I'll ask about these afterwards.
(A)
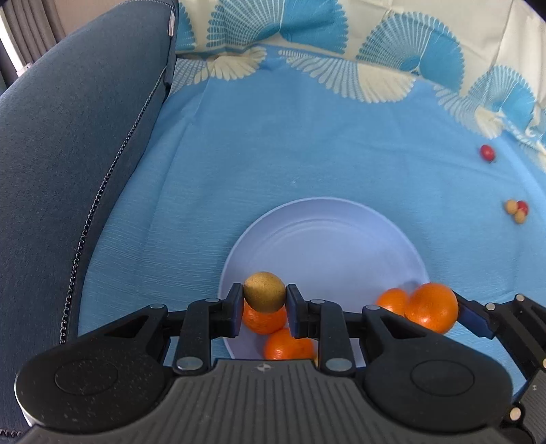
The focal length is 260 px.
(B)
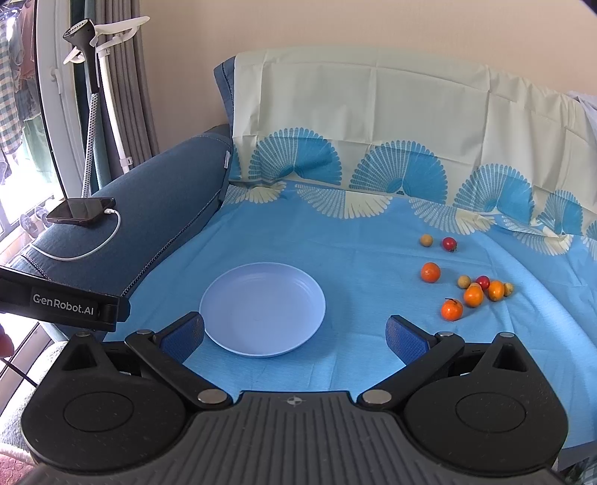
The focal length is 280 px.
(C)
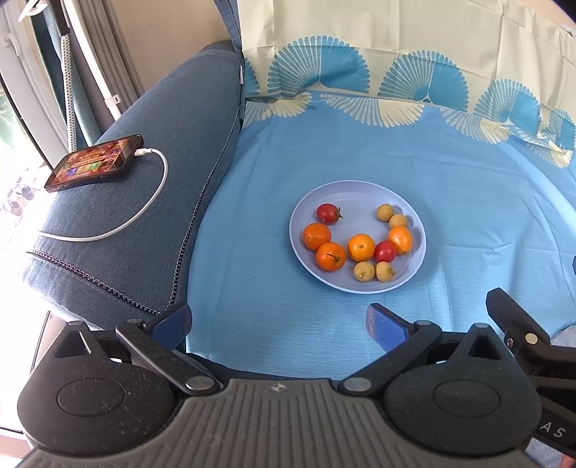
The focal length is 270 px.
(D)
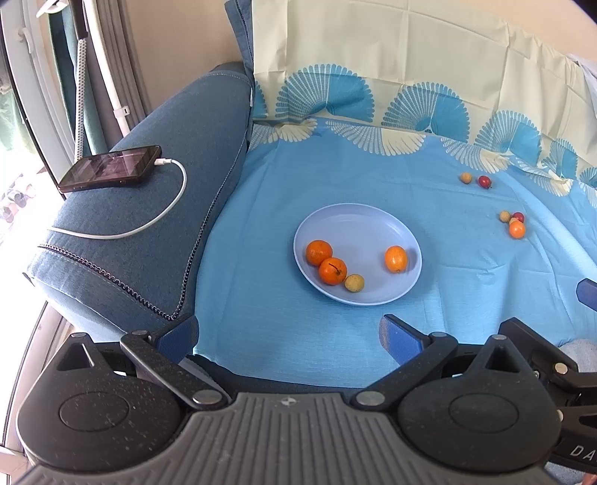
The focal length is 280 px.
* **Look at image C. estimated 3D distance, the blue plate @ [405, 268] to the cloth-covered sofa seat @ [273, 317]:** 18.6 cm
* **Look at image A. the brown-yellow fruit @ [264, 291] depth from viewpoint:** 13.1 cm
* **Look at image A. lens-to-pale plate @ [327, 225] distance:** 24.4 cm
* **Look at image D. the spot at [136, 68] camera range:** 73.3 cm
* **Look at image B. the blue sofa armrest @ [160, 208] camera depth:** 51.2 cm
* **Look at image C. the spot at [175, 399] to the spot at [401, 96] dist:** 75.0 cm
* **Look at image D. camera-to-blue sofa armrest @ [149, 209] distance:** 29.3 cm
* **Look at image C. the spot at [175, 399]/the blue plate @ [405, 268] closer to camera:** the spot at [175, 399]
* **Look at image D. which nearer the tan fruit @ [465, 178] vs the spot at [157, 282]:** the spot at [157, 282]
